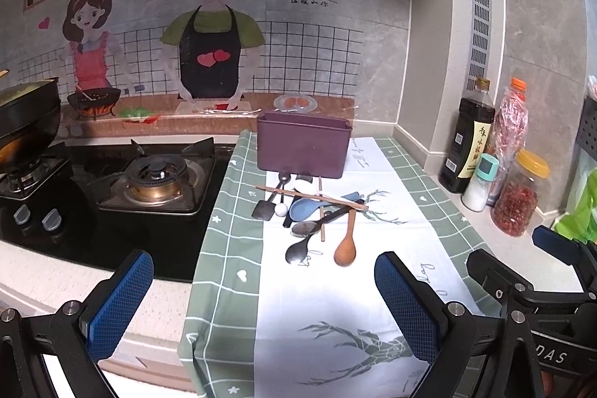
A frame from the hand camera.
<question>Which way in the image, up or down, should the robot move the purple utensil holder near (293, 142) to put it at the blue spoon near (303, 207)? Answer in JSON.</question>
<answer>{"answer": "down"}</answer>
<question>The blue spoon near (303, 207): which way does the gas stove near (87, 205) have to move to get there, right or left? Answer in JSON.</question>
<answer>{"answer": "right"}</answer>
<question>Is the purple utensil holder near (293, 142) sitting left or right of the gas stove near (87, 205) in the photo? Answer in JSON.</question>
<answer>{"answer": "right"}</answer>
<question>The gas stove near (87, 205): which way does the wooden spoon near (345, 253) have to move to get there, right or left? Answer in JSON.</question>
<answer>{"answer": "left"}</answer>
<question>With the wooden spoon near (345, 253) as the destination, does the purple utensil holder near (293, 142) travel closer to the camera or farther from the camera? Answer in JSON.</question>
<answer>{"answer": "closer"}</answer>
